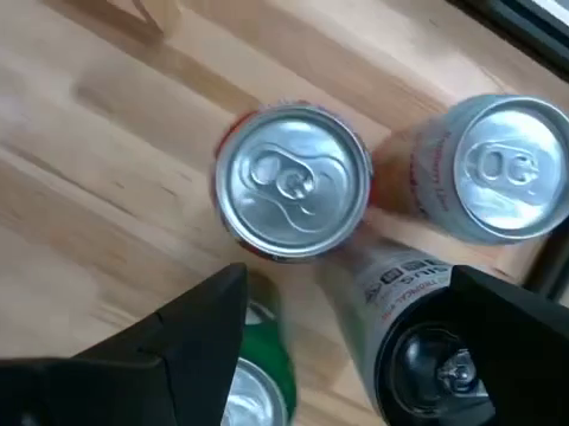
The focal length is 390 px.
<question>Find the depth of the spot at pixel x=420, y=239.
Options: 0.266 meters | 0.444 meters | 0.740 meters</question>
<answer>0.266 meters</answer>
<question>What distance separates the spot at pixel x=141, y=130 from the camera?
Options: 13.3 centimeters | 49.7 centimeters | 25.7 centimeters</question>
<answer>25.7 centimeters</answer>
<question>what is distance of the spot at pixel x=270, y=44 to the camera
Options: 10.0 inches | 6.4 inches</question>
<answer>10.0 inches</answer>
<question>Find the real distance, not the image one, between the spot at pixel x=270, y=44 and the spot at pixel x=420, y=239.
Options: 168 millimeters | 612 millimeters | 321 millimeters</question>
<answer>168 millimeters</answer>
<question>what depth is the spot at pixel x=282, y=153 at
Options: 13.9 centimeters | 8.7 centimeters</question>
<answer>13.9 centimeters</answer>
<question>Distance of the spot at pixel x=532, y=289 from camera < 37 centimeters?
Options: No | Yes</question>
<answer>Yes</answer>
